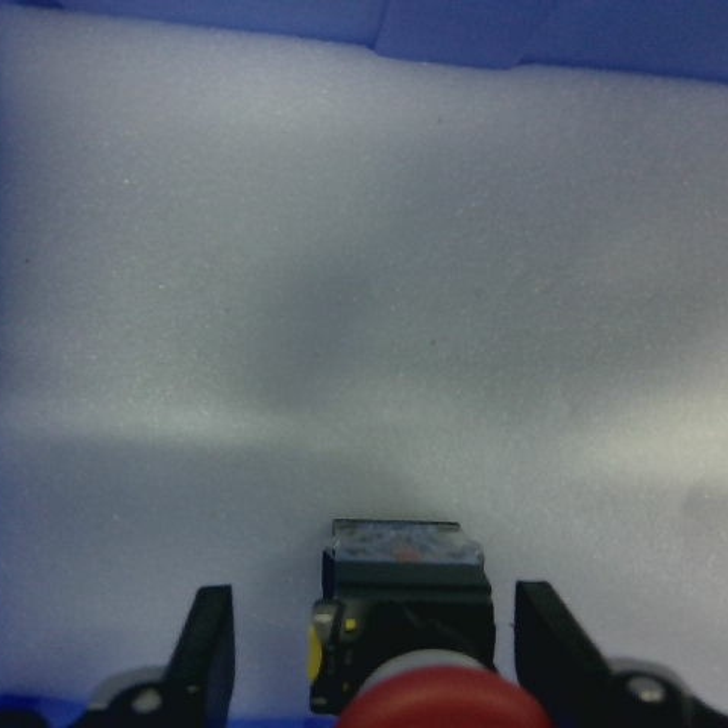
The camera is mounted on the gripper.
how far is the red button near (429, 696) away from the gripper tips The gap is 4.3 cm.
